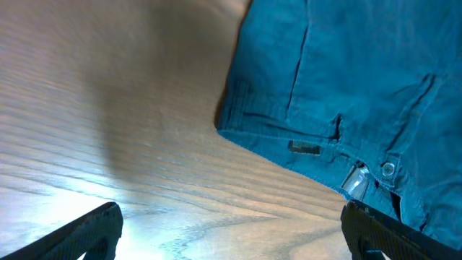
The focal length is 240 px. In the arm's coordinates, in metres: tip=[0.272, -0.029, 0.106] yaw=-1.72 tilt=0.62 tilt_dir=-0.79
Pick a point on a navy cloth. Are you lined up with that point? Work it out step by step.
Navy cloth: pixel (345, 75)
Going straight down, the gripper lands at: (177, 172)
Gap right in the image ~ 0.191 m
Gap up in the image ~ 0.104 m
Image right, in the arm's axes = (cos(yaw), sin(yaw)) = (cos(-1.72), sin(-1.72)) = (-0.149, -0.989)
Image up, in the arm's axes = (-sin(yaw), cos(yaw)) = (0.989, -0.149)
Move = gap right * image right + gap up * image up = 0.191 * (-0.149, -0.989) + 0.104 * (0.989, -0.149) = (0.074, -0.204) m
New position = tip + move = (0.272, -0.029) + (0.074, -0.204) = (0.346, -0.233) m
Distance to move = sqrt(0.074**2 + (-0.204)**2) = 0.217 m
Lined up (within 0.02 m)? 0.217 >= 0.02, so no
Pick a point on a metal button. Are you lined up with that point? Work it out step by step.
Metal button: pixel (388, 166)
Going straight down, the gripper lands at: (177, 172)
Gap right in the image ~ 0.251 m
Gap up in the image ~ -0.003 m
Image right, in the arm's axes = (cos(yaw), sin(yaw)) = (cos(-1.72), sin(-1.72)) = (-0.149, -0.989)
Image up, in the arm's axes = (-sin(yaw), cos(yaw)) = (0.989, -0.149)
Move = gap right * image right + gap up * image up = 0.251 * (-0.149, -0.989) + (-0.003) * (0.989, -0.149) = (-0.040, -0.248) m
New position = tip + move = (0.272, -0.029) + (-0.040, -0.248) = (0.232, -0.277) m
Distance to move = sqrt((-0.040)**2 + (-0.248)**2) = 0.251 m
Lined up (within 0.02 m)? 0.251 >= 0.02, so no
